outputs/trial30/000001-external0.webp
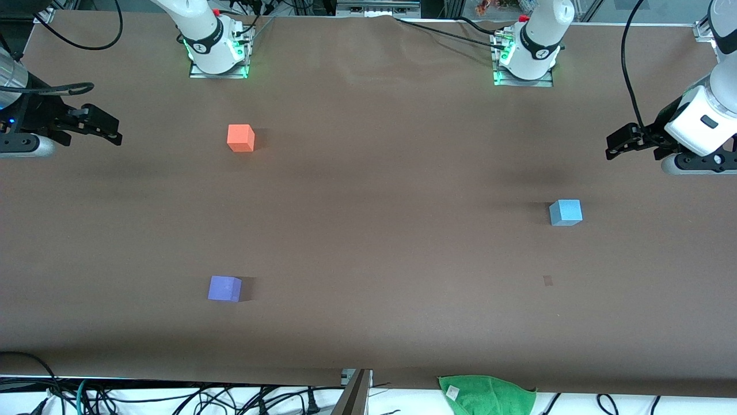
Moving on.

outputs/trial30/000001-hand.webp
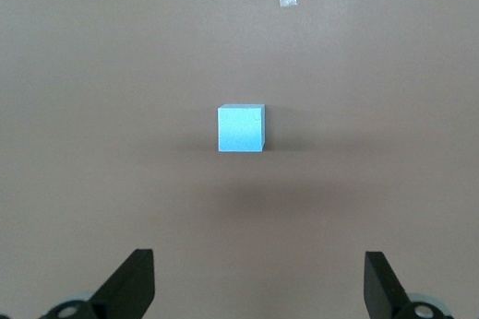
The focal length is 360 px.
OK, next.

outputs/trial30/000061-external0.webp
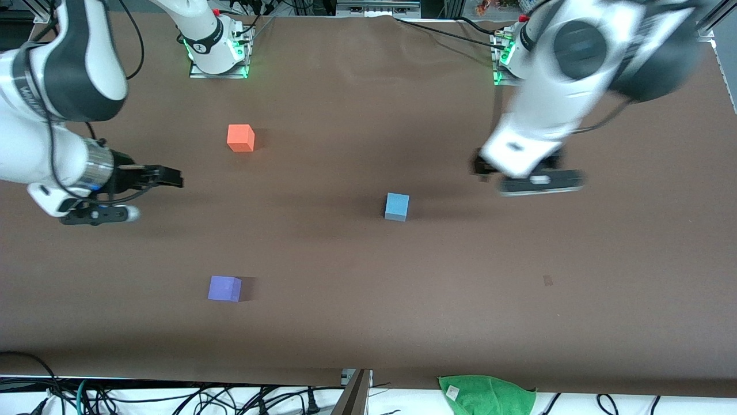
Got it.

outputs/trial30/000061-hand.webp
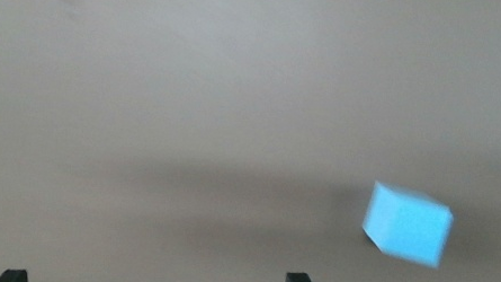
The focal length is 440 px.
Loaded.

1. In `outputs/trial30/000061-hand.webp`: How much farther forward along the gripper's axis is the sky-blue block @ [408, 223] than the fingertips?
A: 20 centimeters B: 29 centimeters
B
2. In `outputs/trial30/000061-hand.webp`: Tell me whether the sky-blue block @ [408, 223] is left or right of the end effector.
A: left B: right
B
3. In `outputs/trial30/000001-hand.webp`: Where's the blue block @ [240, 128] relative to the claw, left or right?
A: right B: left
B
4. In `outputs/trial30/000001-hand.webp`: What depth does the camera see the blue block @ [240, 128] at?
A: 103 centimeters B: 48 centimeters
B
